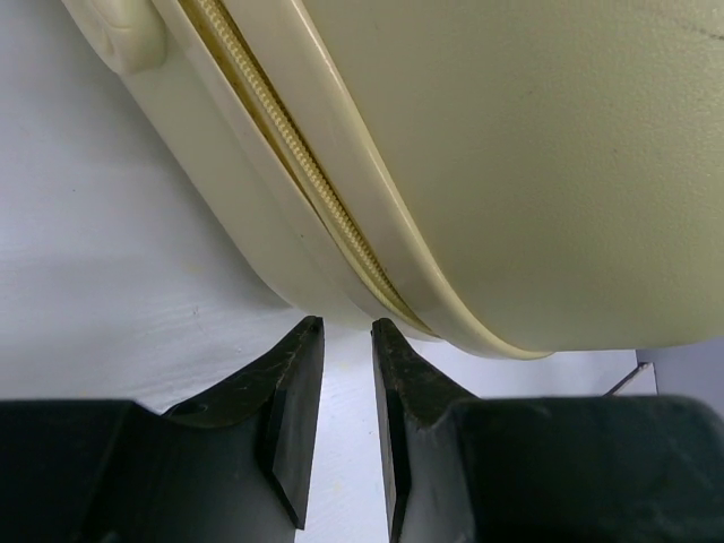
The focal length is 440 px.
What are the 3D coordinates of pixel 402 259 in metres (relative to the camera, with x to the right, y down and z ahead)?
(0.013, -0.005, 0.137)

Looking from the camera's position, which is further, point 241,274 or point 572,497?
point 241,274

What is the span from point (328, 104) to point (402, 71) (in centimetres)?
2.1

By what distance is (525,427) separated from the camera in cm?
3.3

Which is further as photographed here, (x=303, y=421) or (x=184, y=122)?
(x=184, y=122)

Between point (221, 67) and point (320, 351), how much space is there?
0.292ft

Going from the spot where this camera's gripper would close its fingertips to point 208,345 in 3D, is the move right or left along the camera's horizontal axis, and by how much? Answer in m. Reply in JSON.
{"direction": "left", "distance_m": 0.069}

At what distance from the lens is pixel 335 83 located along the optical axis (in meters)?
0.110

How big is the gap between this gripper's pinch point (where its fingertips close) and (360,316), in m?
0.034

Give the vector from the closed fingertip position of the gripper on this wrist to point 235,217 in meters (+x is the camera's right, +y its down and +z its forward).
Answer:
(-0.048, -0.041, 0.042)

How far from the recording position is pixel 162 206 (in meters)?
0.211

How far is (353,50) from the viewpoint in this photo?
4.16 inches

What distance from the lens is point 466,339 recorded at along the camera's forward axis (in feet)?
0.491

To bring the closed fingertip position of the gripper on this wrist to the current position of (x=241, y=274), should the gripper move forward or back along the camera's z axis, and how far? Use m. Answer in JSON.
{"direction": "forward", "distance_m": 0.086}

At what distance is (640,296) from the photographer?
112 millimetres

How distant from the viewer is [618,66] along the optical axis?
83 millimetres

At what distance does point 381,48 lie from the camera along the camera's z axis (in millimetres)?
102

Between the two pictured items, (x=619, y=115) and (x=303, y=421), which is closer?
(x=619, y=115)

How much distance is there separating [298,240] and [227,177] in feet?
0.121

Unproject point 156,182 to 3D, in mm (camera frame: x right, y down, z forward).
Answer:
(-97, -44, 211)

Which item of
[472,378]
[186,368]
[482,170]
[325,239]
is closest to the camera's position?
[482,170]

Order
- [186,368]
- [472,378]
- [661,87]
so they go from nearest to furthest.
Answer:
[661,87] → [186,368] → [472,378]

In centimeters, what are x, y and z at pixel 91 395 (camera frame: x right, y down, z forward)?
(-11.0, 4.9, 18.1)

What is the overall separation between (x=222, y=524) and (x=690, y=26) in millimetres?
107

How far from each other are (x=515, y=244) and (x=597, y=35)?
51mm

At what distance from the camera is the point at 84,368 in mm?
180

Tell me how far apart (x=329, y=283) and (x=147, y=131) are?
4.68 inches
